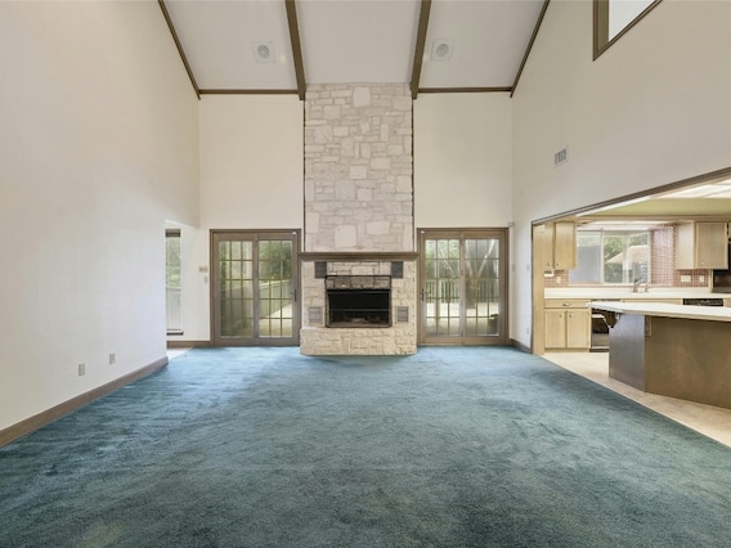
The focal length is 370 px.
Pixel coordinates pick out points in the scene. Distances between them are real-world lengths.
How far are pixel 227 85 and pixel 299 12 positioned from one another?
1868 mm

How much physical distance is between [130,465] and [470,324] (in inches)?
223

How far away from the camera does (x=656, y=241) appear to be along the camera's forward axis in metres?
6.96

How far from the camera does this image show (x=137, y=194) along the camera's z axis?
4727 millimetres

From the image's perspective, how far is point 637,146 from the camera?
3.78 m

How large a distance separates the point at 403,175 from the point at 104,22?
460cm

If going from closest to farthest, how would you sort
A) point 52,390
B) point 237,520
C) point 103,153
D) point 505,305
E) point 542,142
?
point 237,520 < point 52,390 < point 103,153 < point 542,142 < point 505,305

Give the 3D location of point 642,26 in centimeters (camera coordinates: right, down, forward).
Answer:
(277, -248, 373)

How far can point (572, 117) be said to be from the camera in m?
4.96

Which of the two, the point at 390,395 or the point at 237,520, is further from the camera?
the point at 390,395

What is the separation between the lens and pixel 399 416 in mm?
3495

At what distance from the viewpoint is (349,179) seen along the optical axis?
6.57 metres

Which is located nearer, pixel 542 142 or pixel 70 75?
pixel 70 75

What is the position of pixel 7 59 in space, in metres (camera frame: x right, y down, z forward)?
(-2.97, -1.77, 2.95)

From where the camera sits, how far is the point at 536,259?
20.0 ft

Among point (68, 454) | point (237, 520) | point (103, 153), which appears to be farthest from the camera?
point (103, 153)

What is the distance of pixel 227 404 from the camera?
3.79m

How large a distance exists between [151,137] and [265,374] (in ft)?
12.1

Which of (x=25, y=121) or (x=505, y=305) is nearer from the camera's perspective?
(x=25, y=121)

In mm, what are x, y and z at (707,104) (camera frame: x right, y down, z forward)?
(2758, -1370, 3031)

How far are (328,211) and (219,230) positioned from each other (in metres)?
2.07

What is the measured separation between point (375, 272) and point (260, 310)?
2283 millimetres

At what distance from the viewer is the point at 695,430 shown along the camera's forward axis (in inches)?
128
